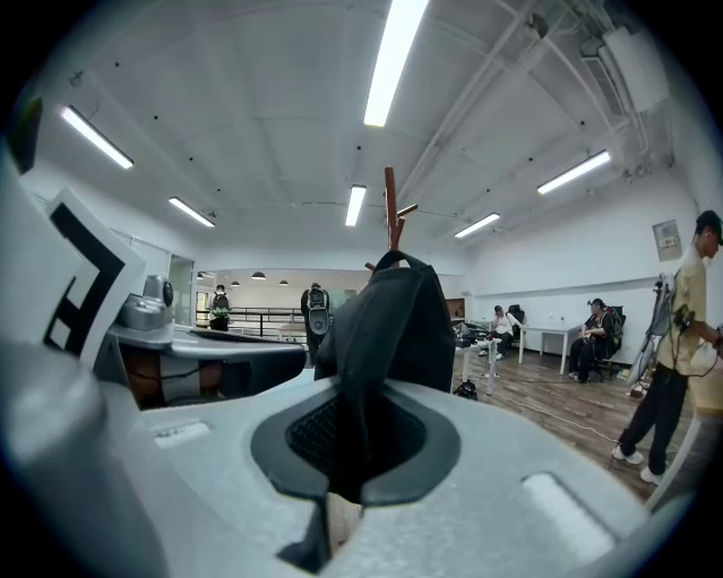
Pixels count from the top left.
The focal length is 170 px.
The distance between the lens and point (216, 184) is 260 centimeters.
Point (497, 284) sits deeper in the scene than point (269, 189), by 87 centimeters.
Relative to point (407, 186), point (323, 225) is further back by 155 centimeters.
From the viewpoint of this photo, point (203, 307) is 474 centimeters away.
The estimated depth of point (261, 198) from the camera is 336 centimeters.
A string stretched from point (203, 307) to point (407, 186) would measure 719 centimeters.
